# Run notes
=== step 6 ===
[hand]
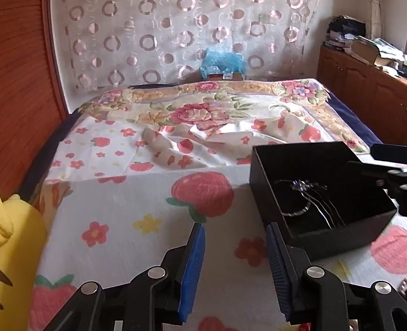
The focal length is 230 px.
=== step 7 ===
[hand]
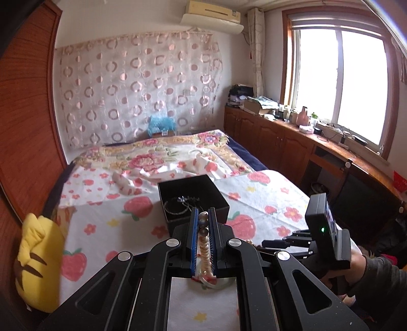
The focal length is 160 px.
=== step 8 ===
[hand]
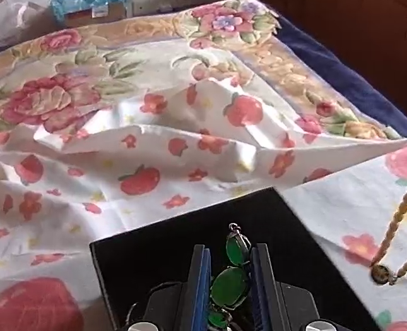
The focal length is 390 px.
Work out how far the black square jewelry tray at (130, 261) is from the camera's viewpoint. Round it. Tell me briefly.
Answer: It's roughly 9 inches from the lens.
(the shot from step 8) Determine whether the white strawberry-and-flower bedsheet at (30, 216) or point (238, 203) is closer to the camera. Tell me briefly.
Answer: Point (238, 203) sits closer.
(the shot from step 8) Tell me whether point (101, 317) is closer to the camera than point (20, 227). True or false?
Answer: True
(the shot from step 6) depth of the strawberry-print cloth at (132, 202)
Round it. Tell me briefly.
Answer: About 11 inches from the camera.
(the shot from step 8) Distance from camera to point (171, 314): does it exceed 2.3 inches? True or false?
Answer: True
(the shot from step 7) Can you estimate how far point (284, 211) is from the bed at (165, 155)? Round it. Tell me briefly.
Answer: Roughly 39 inches in a straight line.
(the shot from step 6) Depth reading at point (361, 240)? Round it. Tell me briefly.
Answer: I'd say 7 inches.
